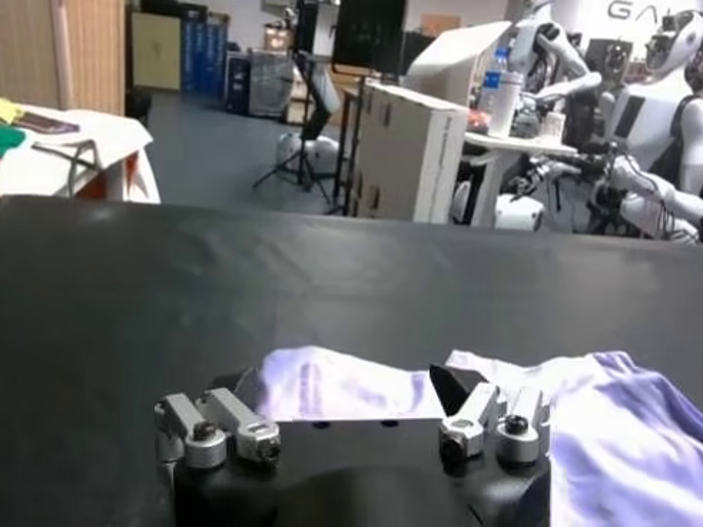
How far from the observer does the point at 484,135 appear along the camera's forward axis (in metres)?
1.536

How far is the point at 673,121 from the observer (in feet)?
6.205

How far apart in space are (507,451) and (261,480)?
0.083m

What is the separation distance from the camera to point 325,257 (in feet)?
1.673

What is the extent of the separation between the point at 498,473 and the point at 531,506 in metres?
0.014

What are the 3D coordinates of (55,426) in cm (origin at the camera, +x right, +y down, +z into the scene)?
(-16.8, 9.2, 25.6)

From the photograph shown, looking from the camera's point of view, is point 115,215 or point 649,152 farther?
point 649,152

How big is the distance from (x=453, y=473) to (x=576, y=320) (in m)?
0.375

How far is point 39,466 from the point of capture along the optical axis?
0.231 meters

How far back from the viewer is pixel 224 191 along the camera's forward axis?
323.5cm

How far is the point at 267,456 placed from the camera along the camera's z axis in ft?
0.492

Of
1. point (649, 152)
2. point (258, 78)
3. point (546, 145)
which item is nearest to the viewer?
point (546, 145)

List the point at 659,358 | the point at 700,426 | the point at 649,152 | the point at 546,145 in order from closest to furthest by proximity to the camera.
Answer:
1. the point at 700,426
2. the point at 659,358
3. the point at 546,145
4. the point at 649,152

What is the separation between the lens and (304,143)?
3.626 meters

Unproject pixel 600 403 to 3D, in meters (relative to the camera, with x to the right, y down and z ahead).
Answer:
(0.152, 0.085, 0.294)

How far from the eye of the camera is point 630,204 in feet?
6.697

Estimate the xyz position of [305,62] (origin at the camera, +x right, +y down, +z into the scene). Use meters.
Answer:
(-0.330, -1.431, 3.336)

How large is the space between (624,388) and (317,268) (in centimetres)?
28.6

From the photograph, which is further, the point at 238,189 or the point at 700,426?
the point at 238,189

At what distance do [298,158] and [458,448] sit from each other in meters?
3.575

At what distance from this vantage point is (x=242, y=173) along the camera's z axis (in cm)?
365.8

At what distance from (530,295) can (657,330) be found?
122 mm

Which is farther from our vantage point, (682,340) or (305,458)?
(682,340)
